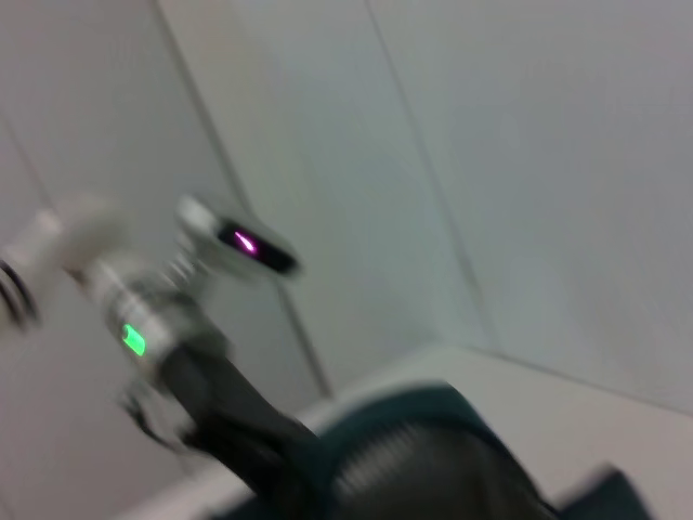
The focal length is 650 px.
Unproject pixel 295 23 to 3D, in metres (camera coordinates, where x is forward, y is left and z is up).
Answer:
(0.850, 0.076, 0.308)

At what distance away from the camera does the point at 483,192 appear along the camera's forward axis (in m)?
0.663

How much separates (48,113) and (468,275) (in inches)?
41.05

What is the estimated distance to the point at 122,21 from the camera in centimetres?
137.3

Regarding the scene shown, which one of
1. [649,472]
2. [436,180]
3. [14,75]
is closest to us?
[649,472]

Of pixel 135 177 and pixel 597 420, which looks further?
pixel 135 177

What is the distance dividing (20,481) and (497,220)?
4.619 ft

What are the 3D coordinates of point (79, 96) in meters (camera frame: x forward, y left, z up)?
(1.390, 0.576, 0.347)

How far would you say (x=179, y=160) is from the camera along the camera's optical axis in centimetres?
146.8

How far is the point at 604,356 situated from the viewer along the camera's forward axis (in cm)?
61.2

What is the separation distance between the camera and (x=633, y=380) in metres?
0.593

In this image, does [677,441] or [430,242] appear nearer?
[677,441]

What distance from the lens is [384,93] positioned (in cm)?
74.3

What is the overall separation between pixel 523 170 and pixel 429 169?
154 mm

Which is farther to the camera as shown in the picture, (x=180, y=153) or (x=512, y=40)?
(x=180, y=153)

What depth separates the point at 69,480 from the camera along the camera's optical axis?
1.588 metres

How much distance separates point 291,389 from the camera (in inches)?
67.03

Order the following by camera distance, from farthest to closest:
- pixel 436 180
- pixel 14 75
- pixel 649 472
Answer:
1. pixel 14 75
2. pixel 436 180
3. pixel 649 472

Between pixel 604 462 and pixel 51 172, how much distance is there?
1259 millimetres

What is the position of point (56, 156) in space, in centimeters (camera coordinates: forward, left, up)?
(140.8, 63.1, 22.4)

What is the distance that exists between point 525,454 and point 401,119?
377 millimetres

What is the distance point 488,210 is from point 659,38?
0.264 m

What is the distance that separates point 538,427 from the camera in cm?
64.8
